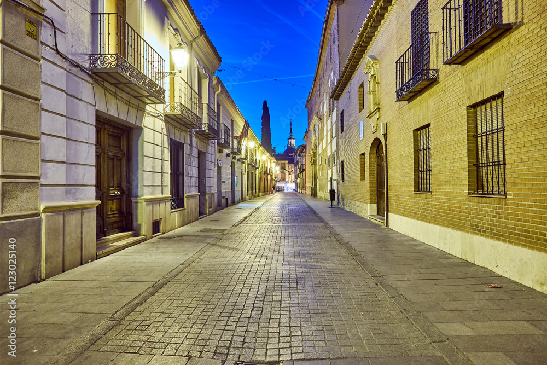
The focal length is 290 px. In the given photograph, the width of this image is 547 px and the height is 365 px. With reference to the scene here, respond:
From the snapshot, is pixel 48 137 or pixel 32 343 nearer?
pixel 32 343

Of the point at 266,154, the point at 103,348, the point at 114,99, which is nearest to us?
the point at 103,348

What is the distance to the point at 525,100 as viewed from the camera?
4.13 metres

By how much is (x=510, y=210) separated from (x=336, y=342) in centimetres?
373

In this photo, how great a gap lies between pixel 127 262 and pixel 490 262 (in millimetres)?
6445

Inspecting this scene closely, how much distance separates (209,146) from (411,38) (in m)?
9.44

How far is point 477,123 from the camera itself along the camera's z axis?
5.45 metres

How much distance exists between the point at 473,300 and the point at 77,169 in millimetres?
6484

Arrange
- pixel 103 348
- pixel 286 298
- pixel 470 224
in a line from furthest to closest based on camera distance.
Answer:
pixel 470 224
pixel 286 298
pixel 103 348

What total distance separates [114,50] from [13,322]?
589cm

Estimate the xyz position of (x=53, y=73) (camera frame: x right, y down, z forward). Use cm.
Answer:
(-355, -175, 463)

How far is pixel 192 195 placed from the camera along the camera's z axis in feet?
36.9

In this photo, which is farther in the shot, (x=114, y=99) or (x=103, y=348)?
(x=114, y=99)

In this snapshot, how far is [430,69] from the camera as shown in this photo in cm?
651

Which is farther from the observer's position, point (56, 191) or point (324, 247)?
point (324, 247)

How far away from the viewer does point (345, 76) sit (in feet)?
49.0

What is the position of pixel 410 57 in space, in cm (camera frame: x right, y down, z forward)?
(379, -345, 795)

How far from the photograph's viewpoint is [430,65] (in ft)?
22.5

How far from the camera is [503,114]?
4715 millimetres

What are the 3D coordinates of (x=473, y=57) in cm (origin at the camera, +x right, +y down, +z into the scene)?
(362, -226, 518)

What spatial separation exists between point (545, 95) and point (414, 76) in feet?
11.4

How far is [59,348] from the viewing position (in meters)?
2.54

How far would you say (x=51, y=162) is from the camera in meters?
4.60
